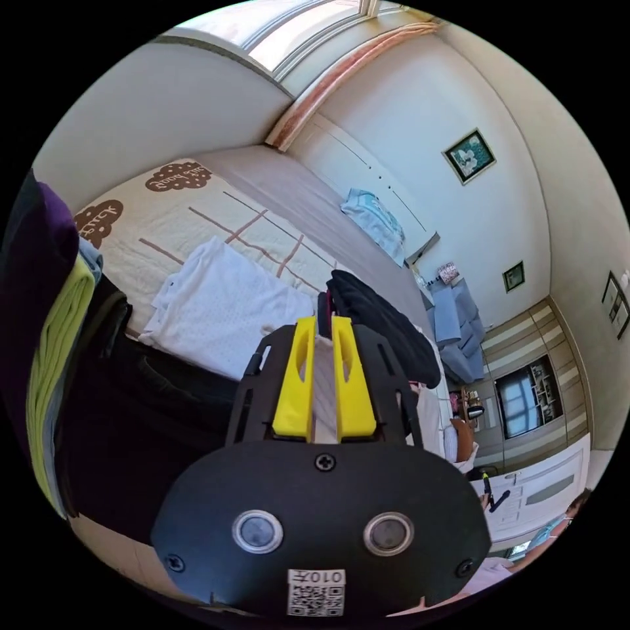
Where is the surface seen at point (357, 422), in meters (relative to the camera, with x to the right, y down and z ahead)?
(0.016, 0.039, 0.064)

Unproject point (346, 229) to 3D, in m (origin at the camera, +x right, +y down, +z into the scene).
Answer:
(0.234, -0.708, 1.307)

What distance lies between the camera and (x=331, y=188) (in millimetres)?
1690

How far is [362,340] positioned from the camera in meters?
0.101

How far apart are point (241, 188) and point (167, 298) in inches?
29.13

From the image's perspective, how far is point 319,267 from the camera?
0.777 metres

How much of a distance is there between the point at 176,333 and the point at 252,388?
252 millimetres

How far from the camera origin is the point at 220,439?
0.220 meters

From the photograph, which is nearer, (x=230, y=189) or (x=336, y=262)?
(x=230, y=189)

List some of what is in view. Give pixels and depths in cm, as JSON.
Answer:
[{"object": "white folded garment", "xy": [223, 308], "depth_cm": 31.3}]

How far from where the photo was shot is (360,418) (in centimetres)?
6.5

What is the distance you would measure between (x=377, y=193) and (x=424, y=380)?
2128 mm

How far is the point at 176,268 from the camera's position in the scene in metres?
0.352

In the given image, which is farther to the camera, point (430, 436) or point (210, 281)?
point (430, 436)

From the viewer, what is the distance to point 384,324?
386mm

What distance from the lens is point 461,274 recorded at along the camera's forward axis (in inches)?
94.80

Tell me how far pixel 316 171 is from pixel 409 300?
5.435ft

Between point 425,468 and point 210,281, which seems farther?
point 210,281
